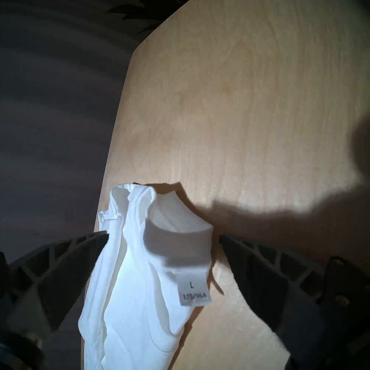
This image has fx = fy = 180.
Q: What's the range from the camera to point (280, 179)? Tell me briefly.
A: Looking through the camera, point (280, 179) is about 10.1 cm away.
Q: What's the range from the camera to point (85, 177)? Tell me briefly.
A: Looking through the camera, point (85, 177) is about 77.1 cm away.
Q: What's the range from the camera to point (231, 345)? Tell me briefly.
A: Looking through the camera, point (231, 345) is about 10.3 cm away.
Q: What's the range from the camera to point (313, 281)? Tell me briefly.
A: Looking through the camera, point (313, 281) is about 6.2 cm away.
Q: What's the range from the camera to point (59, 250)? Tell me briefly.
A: Looking through the camera, point (59, 250) is about 7.2 cm away.
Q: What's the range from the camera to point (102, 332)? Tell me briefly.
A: Looking through the camera, point (102, 332) is about 23.6 cm away.
